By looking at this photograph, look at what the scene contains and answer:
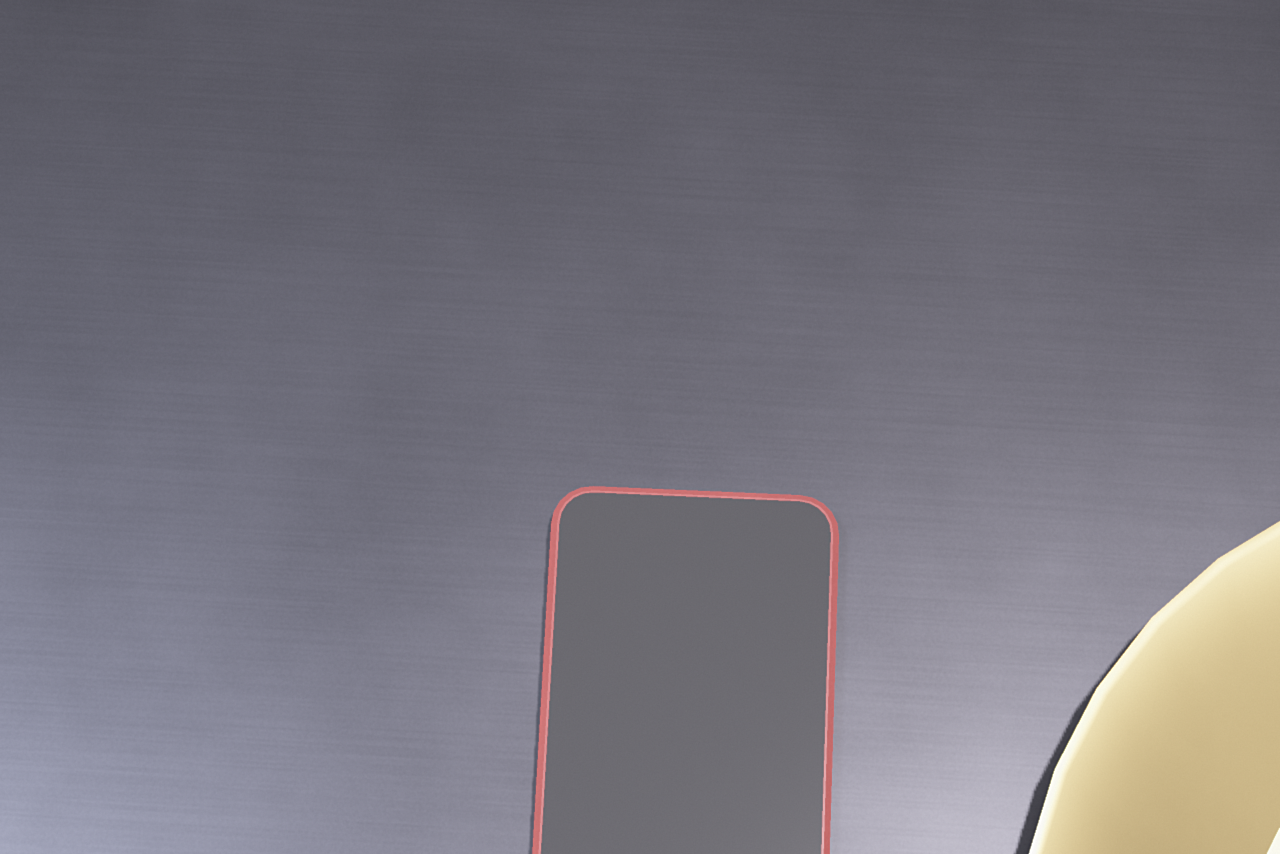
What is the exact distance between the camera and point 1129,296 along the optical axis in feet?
2.576

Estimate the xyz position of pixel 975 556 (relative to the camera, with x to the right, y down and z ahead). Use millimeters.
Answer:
(81, 31, 766)

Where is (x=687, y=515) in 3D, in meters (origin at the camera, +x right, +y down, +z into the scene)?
(0.011, 0.021, 0.761)

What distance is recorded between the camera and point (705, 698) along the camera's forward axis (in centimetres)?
74.7

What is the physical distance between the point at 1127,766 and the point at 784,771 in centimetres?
7.9

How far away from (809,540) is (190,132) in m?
0.188

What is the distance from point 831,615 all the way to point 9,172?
0.770ft

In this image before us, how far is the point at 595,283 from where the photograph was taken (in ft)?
2.583

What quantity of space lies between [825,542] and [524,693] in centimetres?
8.0

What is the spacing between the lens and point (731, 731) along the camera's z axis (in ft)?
2.443

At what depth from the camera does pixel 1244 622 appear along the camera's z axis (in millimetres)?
744

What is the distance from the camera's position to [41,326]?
785 mm

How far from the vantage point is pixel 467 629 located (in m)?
0.761

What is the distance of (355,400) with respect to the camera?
0.778 m

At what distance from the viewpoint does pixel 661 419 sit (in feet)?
2.547

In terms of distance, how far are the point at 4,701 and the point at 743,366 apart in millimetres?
195

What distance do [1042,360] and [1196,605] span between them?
0.076m

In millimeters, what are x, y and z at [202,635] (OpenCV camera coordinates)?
(-105, 50, 761)
